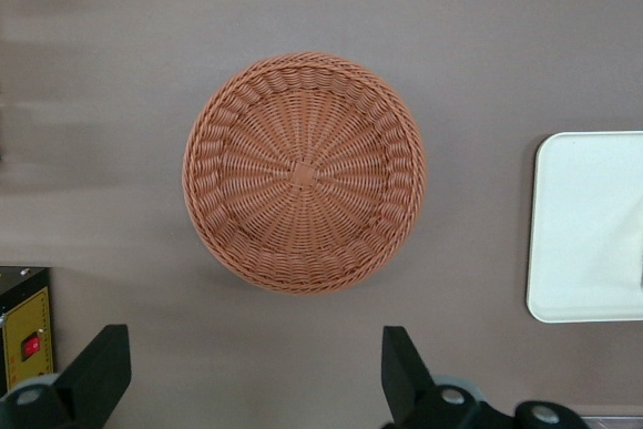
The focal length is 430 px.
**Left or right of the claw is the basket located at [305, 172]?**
right

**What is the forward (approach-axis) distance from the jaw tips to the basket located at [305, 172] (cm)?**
40.0 centimeters

